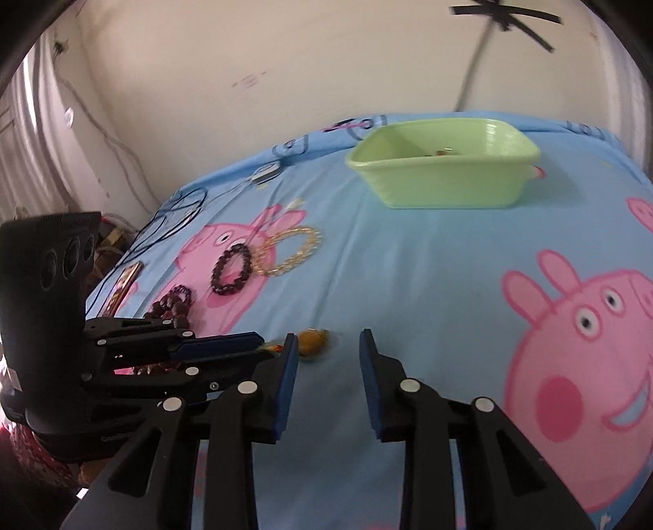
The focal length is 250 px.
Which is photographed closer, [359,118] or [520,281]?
[520,281]

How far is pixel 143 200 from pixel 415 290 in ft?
2.97

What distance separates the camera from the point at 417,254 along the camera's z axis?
171 millimetres

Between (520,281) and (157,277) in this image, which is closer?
(520,281)

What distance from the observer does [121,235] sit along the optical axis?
620mm

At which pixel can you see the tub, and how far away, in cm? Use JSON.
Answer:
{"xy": [445, 179], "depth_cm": 16.9}

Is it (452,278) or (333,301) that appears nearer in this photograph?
(452,278)

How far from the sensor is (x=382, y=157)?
26.8cm

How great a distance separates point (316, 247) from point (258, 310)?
0.07 m

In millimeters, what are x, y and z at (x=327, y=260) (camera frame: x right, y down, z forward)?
(0, -14, 200)

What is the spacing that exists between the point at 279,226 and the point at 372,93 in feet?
1.03

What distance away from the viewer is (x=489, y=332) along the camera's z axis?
11.2cm

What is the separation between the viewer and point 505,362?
0.10 meters

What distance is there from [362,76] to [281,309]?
0.42m

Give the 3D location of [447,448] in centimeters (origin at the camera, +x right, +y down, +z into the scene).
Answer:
(3.1, 4.5, 4.9)

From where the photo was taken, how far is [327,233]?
22.7 centimetres

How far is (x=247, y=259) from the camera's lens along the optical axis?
0.783ft

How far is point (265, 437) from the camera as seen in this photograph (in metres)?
0.06
